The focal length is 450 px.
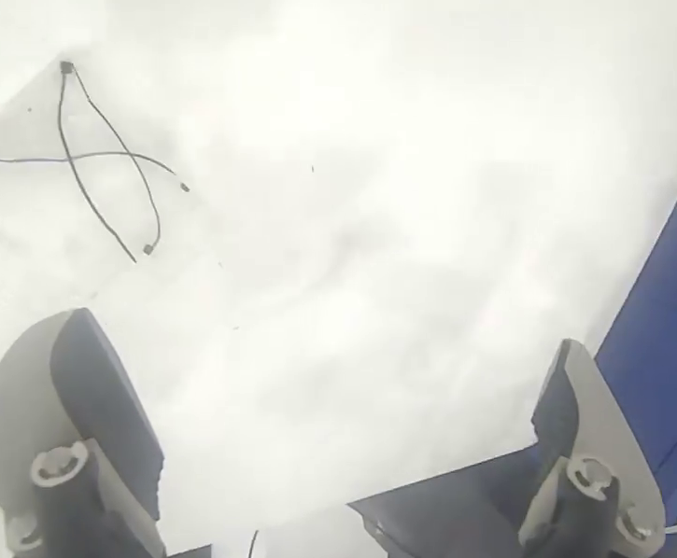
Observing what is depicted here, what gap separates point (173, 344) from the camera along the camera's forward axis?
27.8 centimetres

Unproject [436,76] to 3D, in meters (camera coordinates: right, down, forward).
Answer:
(0.059, -0.120, 0.277)

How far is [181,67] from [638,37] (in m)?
0.32

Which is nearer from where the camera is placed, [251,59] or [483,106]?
[251,59]

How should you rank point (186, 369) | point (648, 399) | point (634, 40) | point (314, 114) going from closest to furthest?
point (314, 114) < point (186, 369) < point (634, 40) < point (648, 399)

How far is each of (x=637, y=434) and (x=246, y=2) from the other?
0.63 meters

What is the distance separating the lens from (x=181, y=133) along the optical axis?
9.06 inches

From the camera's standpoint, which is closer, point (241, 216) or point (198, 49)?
point (198, 49)

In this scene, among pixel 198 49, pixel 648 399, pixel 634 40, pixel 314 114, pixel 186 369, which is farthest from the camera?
pixel 648 399

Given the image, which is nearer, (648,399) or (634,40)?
(634,40)

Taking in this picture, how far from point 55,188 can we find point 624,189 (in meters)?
0.44

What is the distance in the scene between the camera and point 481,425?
48.8 cm

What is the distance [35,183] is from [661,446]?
0.67 metres

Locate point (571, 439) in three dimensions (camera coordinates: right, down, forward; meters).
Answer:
(0.050, 0.034, 0.091)

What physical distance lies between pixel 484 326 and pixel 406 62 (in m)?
0.24

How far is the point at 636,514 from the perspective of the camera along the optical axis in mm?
78

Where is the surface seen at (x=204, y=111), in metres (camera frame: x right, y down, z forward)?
(-0.067, -0.083, 0.230)

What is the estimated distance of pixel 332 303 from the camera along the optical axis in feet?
1.05

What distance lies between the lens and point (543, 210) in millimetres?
371

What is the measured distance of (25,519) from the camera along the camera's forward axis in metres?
0.07

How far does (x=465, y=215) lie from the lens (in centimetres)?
33.6

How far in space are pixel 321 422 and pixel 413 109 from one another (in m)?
0.25

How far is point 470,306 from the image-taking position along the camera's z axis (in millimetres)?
387
